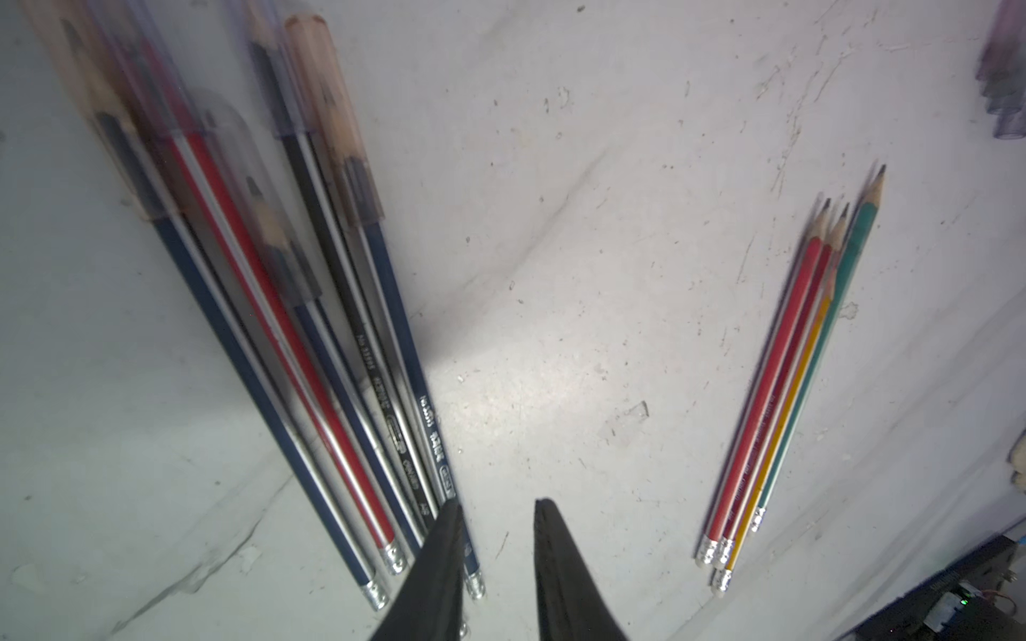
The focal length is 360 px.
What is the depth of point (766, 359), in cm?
17.7
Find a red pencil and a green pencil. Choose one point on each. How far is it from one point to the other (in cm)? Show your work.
Red pencil: pixel (760, 406), depth ≈ 17.8 cm
Green pencil: pixel (863, 221), depth ≈ 16.5 cm
Difference in the image plane ≈ 9.1 cm
Depth difference = 17.8 - 16.5 = 1.3 cm
Distance = sqrt(difference in the image plane^2 + depth difference^2) = sqrt(9.1^2 + 1.3^2) = 9.2 cm
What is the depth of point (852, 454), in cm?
22.5
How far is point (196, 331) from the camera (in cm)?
10.2
